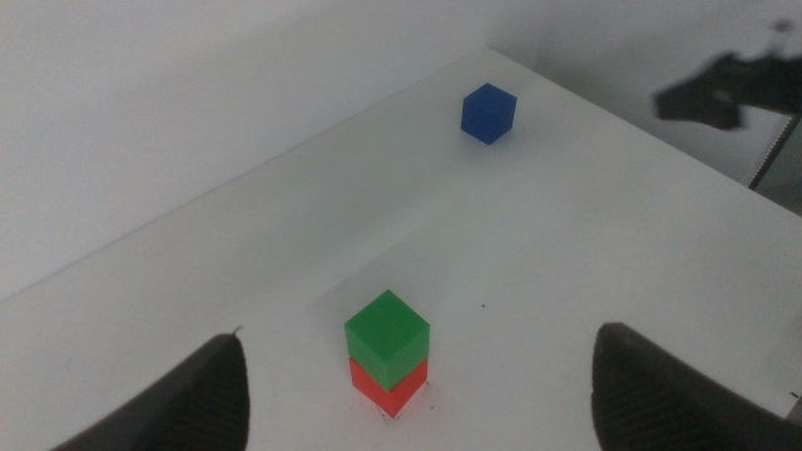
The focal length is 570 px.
### If you want to line up with the green cube at (385, 332), is it a left or a right move? Tell me briefly.
Left for the green cube at (385, 332).

### How far in front of the end effector tip, along its axis, is the green cube at (385, 332) (centimetres)? Tell me briefly.
29.9 centimeters forward.

